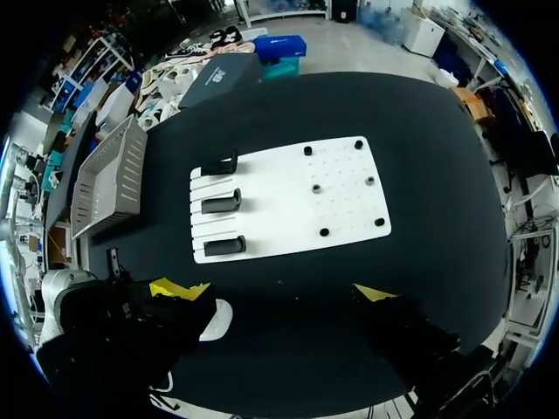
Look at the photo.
Q1. How far away does the surface at (226, 342) sit from the point where this was shot?
A. 24.5 centimeters
B. 15.7 centimeters
A1. A. 24.5 centimeters

Q2. What distance separates the surface at (184, 228) from the camera?
A. 13.1 centimeters
B. 28.2 centimeters
A2. B. 28.2 centimeters

Q3. Estimate the camera's range to the surface at (189, 152).
A. 53.8 centimeters
B. 94.8 centimeters
C. 30.5 centimeters
A3. C. 30.5 centimeters

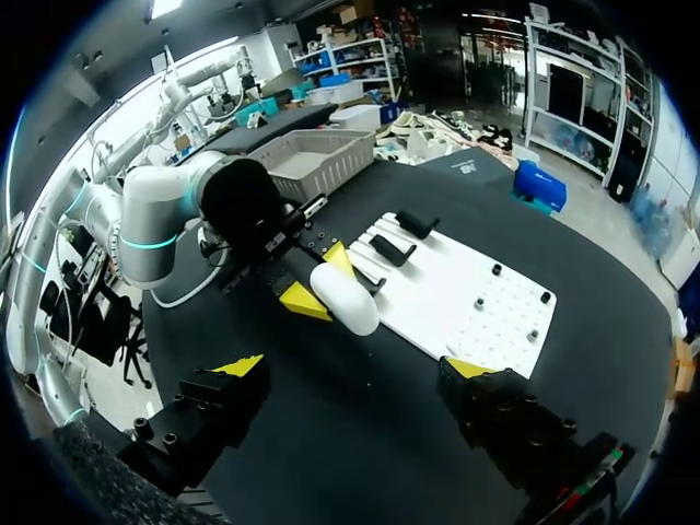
Q4. How far away does the surface at (409, 205) sit from the point where this was shot?
A. 39.3 centimeters
B. 67.5 centimeters
A4. A. 39.3 centimeters

Q5. What distance separates the surface at (251, 324) from the camera?
A. 31.1 centimeters
B. 17.2 centimeters
A5. A. 31.1 centimeters

Q6. Estimate the camera's range to the surface at (186, 329).
A. 33.0 centimeters
B. 20.3 centimeters
C. 12.4 centimeters
D. 53.8 centimeters
A6. A. 33.0 centimeters

